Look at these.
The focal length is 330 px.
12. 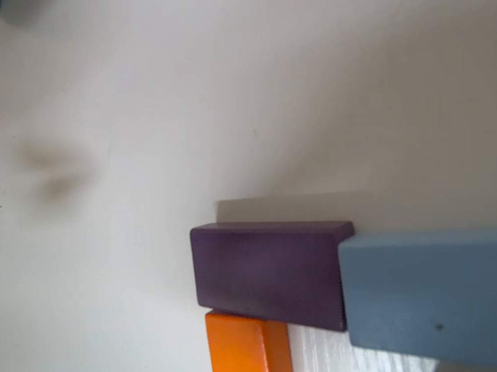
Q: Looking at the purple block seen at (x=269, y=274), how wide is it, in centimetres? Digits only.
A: 3
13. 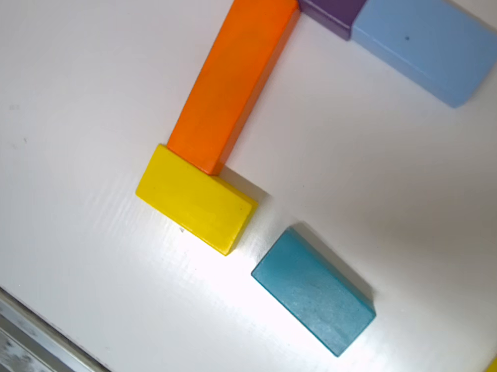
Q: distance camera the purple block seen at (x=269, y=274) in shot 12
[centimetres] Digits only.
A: 11
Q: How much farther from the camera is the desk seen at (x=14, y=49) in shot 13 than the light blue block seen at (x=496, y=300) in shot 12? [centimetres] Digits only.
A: 12
